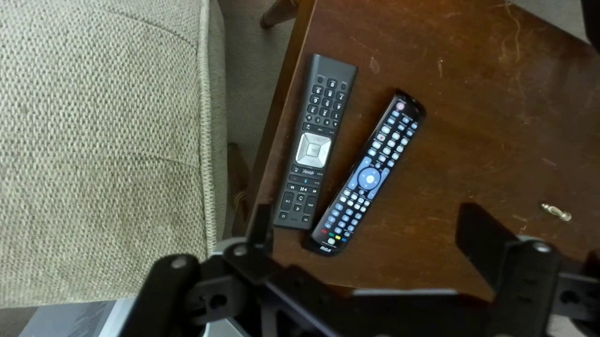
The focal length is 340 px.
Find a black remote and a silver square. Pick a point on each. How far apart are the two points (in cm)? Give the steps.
Black remote: pixel (328, 239), depth ≈ 38.8 cm
Silver square: pixel (315, 143), depth ≈ 35.8 cm
Offset in the image plane ≈ 10.7 cm
Depth offset = 38.8 − 35.8 = 3.0 cm
Straight-line distance = √(offset in the image plane² + depth offset²) = √(10.7² + 3.0²) = 11.1 cm
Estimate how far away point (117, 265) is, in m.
0.247
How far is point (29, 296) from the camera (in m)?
0.247
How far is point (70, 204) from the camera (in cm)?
21.9
